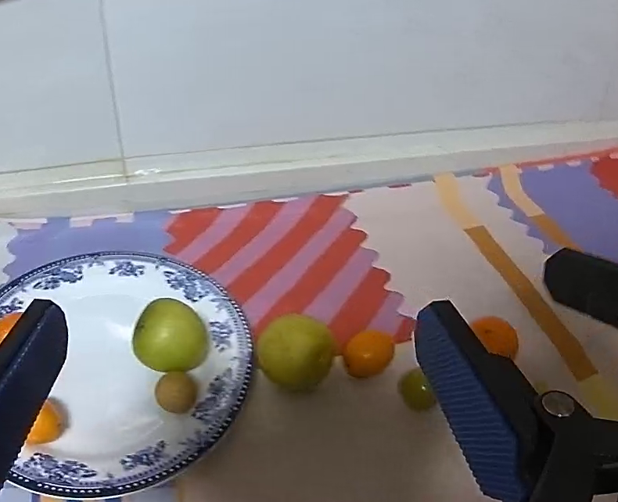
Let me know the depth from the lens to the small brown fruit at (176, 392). Approx. 27.6 cm.
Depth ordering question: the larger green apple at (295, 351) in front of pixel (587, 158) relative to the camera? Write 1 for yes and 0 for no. 1
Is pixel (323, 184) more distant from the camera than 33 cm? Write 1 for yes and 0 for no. 1
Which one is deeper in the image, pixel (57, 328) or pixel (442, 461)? Pixel (442, 461).
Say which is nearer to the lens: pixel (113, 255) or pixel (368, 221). Pixel (113, 255).
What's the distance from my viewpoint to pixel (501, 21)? Approx. 42.0 cm.
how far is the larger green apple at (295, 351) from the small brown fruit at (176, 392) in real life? Approx. 7.6 cm.
